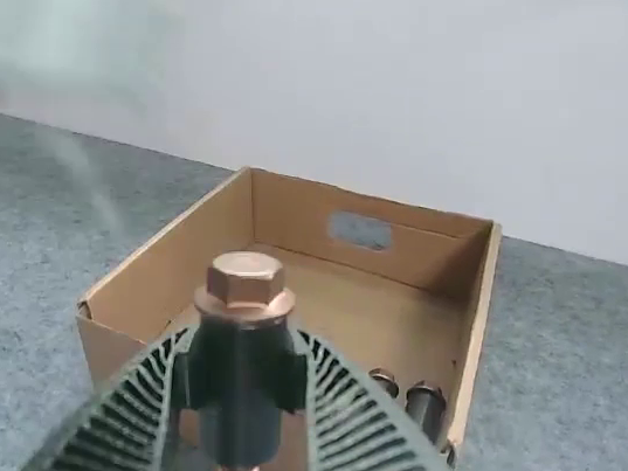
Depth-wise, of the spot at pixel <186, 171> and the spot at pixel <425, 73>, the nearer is the spot at pixel <425, 73>.
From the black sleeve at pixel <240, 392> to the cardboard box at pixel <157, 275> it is 20.3 centimetres.
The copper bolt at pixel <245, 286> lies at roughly 10.2 centimetres from the camera.
